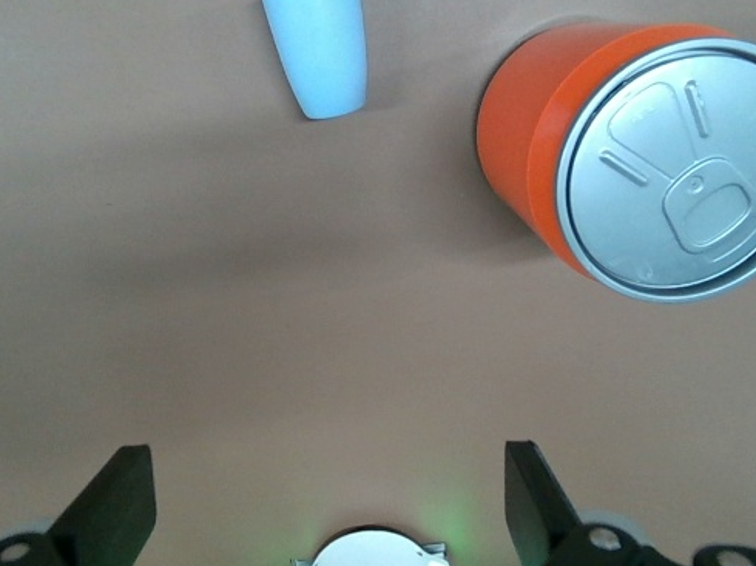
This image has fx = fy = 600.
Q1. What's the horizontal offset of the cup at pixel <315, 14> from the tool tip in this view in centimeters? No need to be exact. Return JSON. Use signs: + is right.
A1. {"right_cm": -3}

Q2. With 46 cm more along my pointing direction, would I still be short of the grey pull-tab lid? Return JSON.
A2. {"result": false}

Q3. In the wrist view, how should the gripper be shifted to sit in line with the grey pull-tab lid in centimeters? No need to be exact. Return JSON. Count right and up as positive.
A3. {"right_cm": 21, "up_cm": 8}

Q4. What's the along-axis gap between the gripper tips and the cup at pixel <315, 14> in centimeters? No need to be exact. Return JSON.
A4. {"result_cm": 31}

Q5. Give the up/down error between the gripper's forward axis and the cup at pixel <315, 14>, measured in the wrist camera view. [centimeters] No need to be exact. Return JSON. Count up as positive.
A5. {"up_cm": 19}

